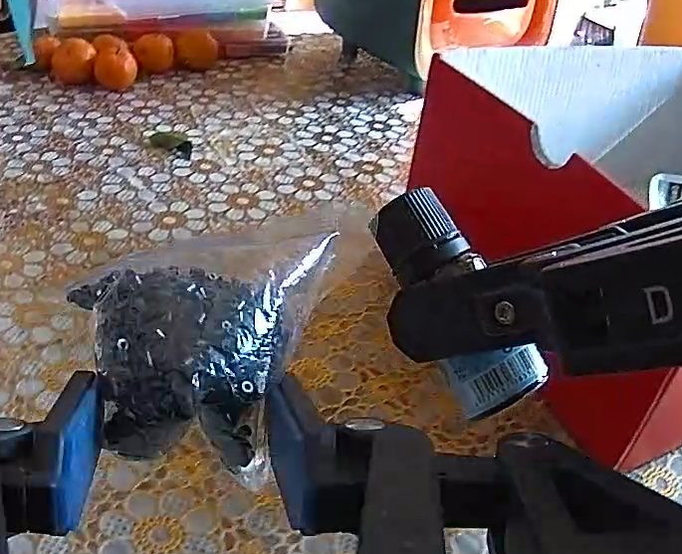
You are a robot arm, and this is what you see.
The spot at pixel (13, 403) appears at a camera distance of 11.5in.
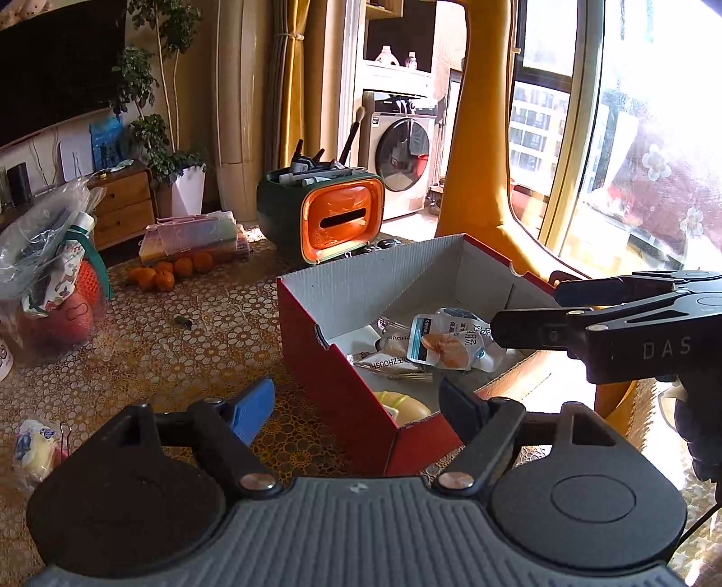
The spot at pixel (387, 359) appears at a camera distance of 13.9in.
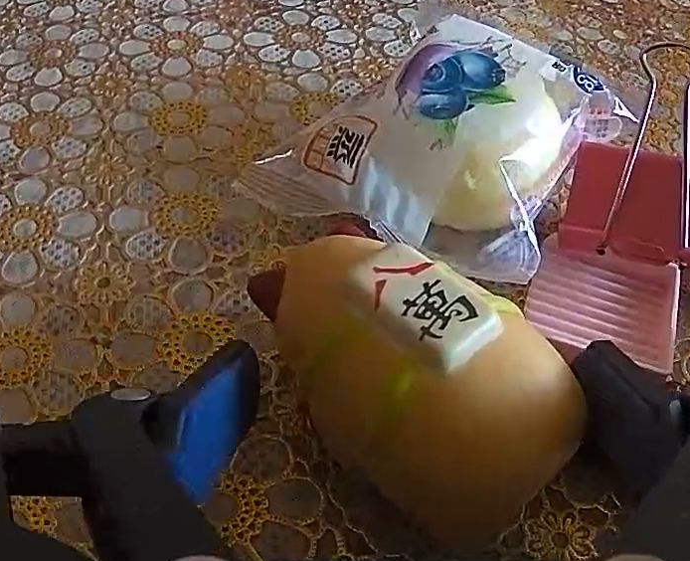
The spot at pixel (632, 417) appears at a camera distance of 4.8in.
